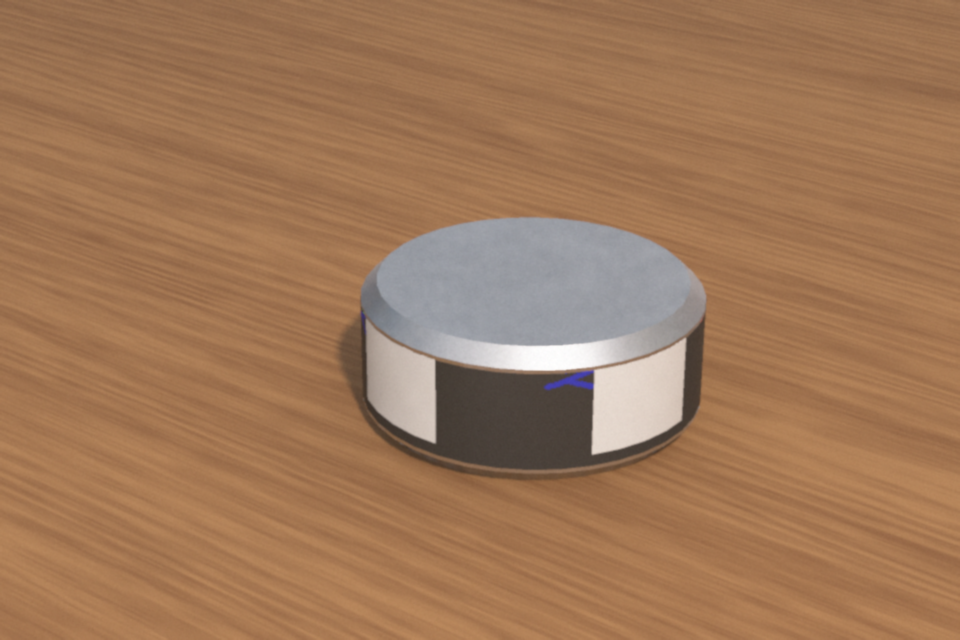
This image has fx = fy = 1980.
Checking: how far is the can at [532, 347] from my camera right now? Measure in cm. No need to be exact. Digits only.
45
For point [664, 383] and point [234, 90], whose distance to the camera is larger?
point [234, 90]
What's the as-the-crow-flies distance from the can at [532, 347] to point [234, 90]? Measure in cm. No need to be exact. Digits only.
30
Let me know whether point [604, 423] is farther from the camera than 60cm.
nope
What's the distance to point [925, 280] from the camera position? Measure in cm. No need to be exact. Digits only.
57
